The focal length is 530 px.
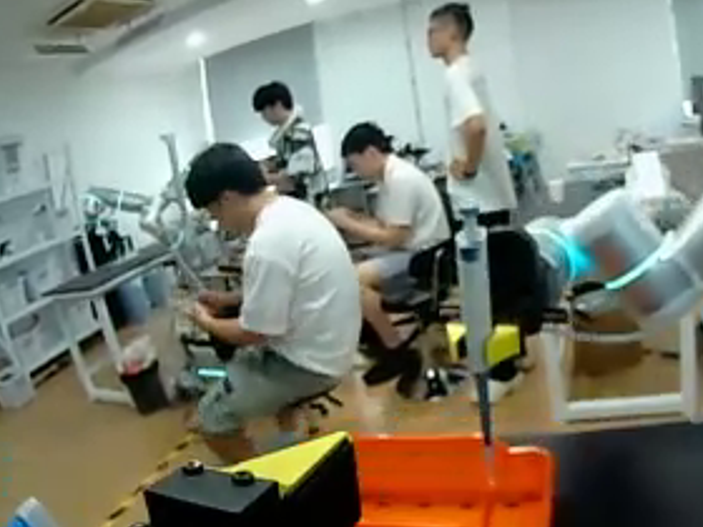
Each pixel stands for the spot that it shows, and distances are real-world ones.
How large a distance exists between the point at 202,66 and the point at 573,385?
5994 millimetres

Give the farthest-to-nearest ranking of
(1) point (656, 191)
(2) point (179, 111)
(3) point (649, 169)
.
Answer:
1. (2) point (179, 111)
2. (3) point (649, 169)
3. (1) point (656, 191)

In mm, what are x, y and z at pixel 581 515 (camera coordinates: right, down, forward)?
(240, 294, 519)

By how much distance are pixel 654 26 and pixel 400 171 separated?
3.345 meters

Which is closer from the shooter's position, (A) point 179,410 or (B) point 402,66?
(A) point 179,410

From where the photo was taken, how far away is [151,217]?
2786 millimetres

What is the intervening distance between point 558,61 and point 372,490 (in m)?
4.865

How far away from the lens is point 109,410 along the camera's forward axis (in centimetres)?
310.0

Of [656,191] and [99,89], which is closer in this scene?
[656,191]

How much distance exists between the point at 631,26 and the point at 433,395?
4039 millimetres

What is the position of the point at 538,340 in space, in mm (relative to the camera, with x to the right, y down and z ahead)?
(985, 418, 2704)

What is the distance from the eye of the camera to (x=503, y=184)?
2108mm

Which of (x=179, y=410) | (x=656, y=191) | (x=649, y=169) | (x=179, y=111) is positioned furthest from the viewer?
(x=179, y=111)

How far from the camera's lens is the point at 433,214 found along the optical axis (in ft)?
9.134

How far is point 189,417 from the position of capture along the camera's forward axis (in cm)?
278.5

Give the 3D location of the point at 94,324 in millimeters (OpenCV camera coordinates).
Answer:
(-2531, 571, 4677)

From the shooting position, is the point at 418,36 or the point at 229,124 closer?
the point at 418,36

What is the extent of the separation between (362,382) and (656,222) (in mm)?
1706

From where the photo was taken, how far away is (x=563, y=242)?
0.649 m

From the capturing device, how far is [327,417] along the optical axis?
2461 mm

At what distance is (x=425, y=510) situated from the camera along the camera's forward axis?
24.18 inches

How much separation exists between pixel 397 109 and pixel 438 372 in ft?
11.862

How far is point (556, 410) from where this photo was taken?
193.1 centimetres
